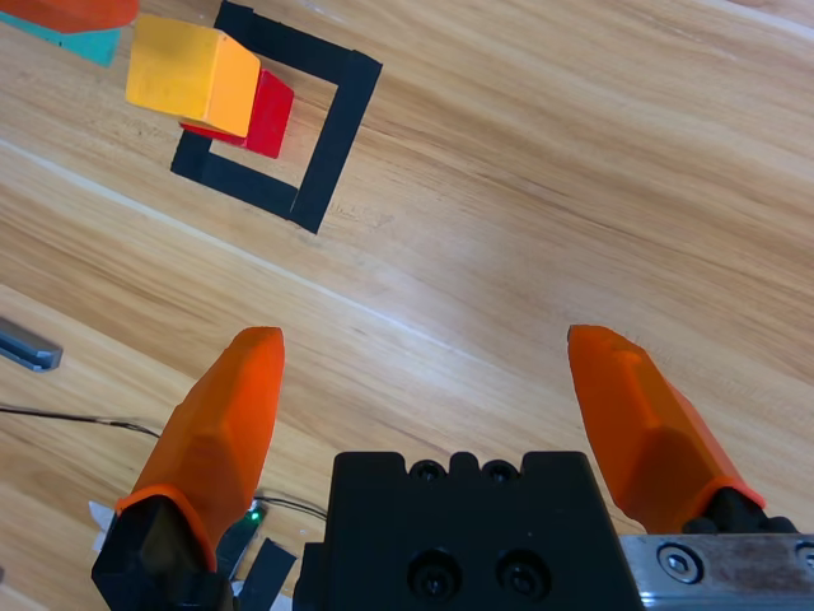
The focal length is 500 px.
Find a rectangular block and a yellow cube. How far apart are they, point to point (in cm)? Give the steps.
Rectangular block: pixel (275, 96), depth ≈ 26.6 cm
Yellow cube: pixel (191, 73), depth ≈ 21.2 cm
Difference across the image ≈ 2.6 cm
Depth difference = 26.6 - 21.2 = 5.4 cm
Distance = √(difference across the image² + depth difference²) = √(2.6² + 5.4²) = 6.0 cm
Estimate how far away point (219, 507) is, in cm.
9.8
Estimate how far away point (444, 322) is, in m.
0.292
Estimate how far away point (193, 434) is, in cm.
9.6
